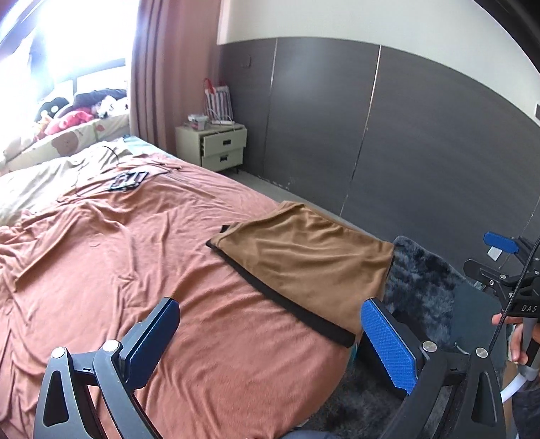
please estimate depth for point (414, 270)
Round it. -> 105 cm from the camera.
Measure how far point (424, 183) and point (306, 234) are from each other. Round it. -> approx 95 cm
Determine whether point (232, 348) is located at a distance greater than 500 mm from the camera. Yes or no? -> No.
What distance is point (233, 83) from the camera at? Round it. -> Around 151 cm.
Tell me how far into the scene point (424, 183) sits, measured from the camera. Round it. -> The camera is 100 cm from point (424, 183).
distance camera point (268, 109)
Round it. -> It's about 144 cm away.
